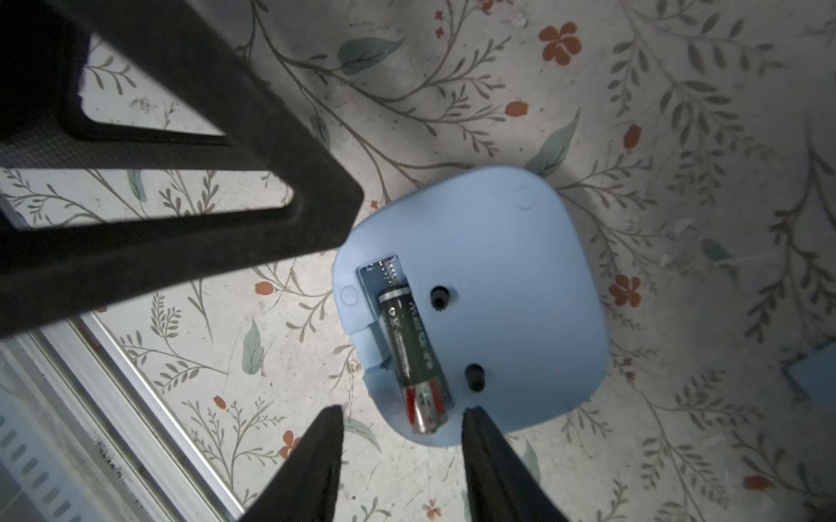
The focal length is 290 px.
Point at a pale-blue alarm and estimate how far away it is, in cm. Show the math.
Position in the image: (497, 279)
Edge pixels: (424, 187), (517, 430)
Size in pixels = √((517 - 424)² + (430 - 187)²) = 260 px
True size ≈ 8.7 cm
Depth = focal length × true size / size in pixels = 290 × 8.7 / 260 = 9.7 cm
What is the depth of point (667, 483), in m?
0.142
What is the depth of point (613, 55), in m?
0.123
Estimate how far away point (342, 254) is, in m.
0.107
